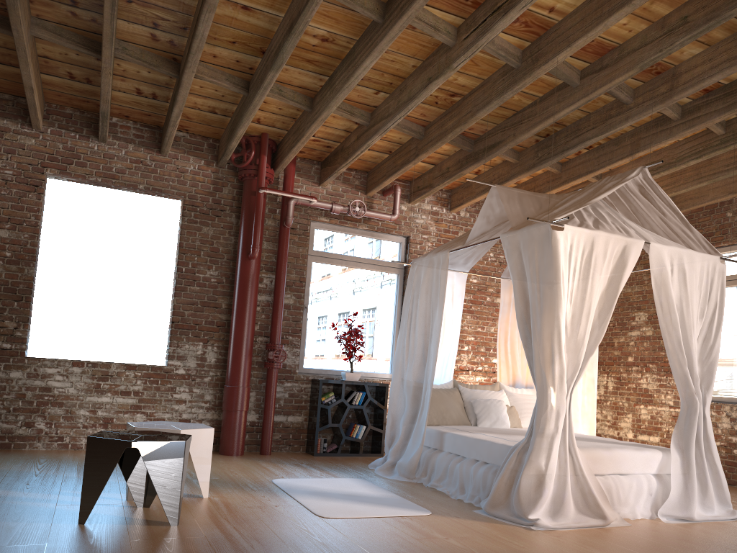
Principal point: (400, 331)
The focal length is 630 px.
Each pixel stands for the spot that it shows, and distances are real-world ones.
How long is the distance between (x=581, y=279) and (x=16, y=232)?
524 centimetres

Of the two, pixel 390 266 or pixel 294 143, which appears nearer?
pixel 294 143

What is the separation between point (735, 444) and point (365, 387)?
4105 millimetres

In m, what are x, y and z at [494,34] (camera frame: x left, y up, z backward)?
(-0.63, 2.01, -4.30)

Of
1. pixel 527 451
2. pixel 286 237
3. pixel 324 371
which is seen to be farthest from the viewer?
pixel 324 371

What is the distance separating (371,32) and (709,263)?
127 inches

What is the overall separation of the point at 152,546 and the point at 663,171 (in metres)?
5.88

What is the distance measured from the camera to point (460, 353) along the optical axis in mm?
8191

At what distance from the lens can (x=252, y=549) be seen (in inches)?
129

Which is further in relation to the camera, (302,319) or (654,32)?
(302,319)

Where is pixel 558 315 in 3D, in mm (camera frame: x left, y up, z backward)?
(-1103, 109, -4414)

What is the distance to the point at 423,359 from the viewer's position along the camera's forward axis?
604 cm

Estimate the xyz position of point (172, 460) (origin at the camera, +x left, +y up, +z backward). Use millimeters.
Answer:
(1301, -738, -3634)

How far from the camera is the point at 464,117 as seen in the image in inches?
223

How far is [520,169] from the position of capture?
22.5 ft

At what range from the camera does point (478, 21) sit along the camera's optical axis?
4.41 metres

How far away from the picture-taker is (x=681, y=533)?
436cm

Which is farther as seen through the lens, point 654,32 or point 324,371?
point 324,371

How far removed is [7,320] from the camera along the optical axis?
19.8ft

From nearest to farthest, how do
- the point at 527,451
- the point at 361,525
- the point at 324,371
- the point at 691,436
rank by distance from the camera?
the point at 361,525 → the point at 527,451 → the point at 691,436 → the point at 324,371

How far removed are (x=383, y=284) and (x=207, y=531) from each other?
185 inches

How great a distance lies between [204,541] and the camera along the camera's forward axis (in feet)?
11.1

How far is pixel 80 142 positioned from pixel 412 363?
3.99 meters
